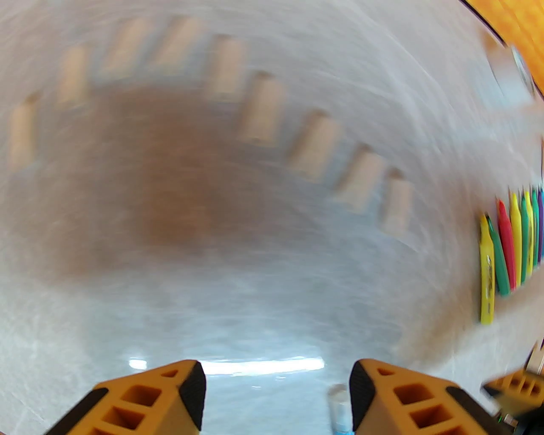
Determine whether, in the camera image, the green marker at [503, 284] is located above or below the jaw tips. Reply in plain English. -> In the camera image, the green marker at [503, 284] is above the jaw tips.
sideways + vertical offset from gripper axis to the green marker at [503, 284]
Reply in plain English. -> Move the gripper 27.0 centimeters right and 7.8 centimeters down.
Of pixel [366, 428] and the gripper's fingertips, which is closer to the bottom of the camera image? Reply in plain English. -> Pixel [366, 428] is nearer the bottom of the camera image than the gripper's fingertips.
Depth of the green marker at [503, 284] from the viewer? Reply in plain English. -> Estimated at 22.8 centimeters.
